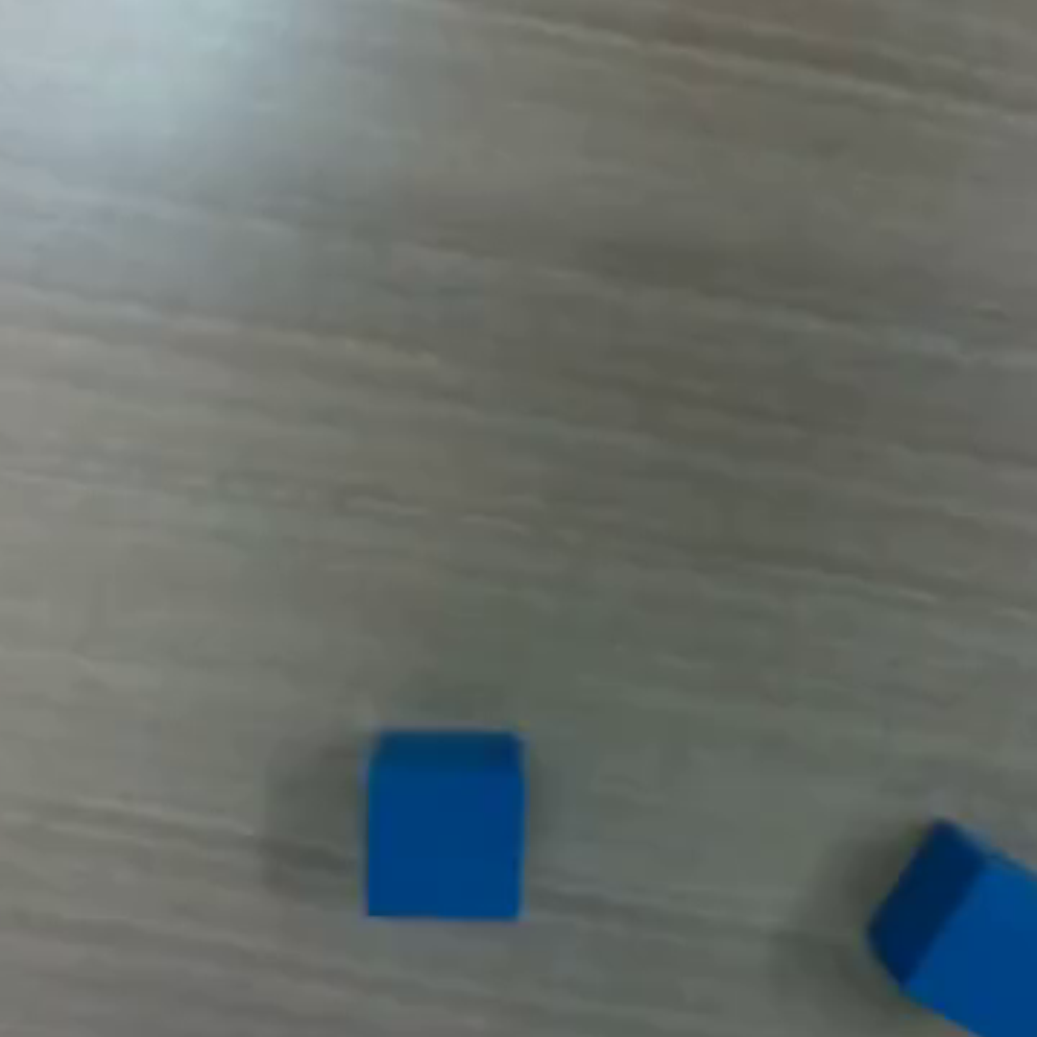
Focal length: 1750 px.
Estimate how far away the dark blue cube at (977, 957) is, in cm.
28.3
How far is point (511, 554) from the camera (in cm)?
29.7
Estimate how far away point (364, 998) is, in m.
0.314
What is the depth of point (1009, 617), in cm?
29.9
